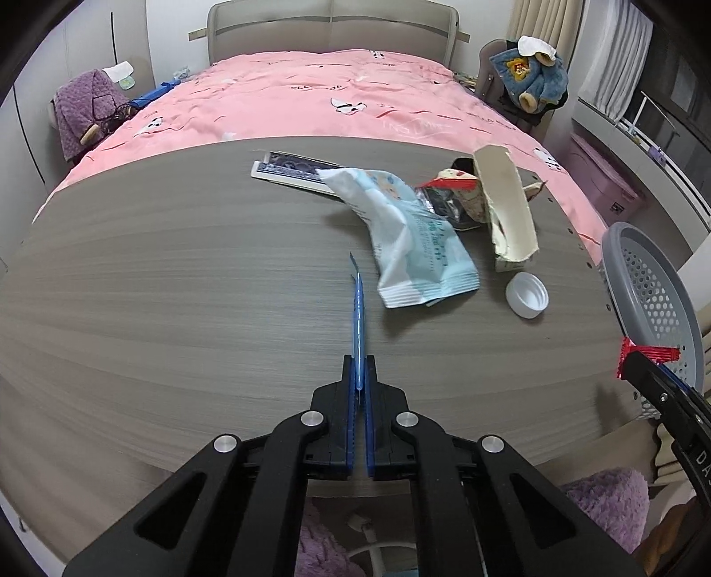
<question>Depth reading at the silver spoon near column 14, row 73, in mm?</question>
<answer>can't see any silver spoon</answer>
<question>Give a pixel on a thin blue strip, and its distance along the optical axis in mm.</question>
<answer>column 357, row 319, 138 millimetres</answer>
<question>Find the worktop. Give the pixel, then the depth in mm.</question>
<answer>column 178, row 288, 147 millimetres</answer>
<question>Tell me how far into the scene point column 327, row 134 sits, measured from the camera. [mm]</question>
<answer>388 millimetres</answer>
